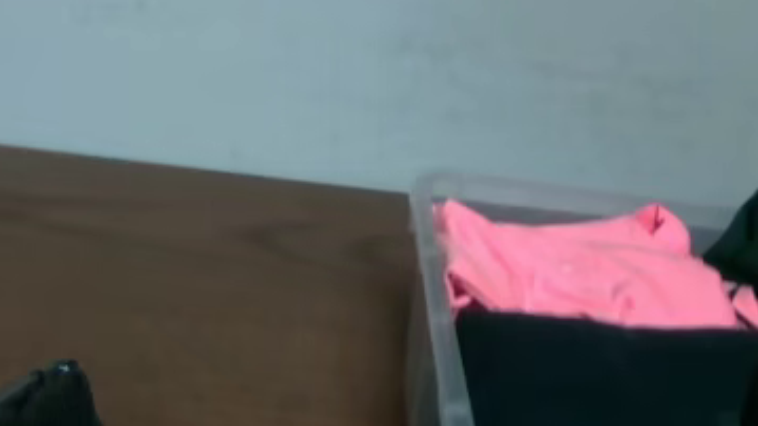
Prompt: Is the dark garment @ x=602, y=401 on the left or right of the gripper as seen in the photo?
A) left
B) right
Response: B) right

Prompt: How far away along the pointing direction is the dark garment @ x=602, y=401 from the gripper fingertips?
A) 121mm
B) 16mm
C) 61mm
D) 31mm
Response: A) 121mm

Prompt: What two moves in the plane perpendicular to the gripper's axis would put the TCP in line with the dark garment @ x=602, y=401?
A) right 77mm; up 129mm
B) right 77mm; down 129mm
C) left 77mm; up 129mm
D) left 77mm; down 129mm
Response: B) right 77mm; down 129mm

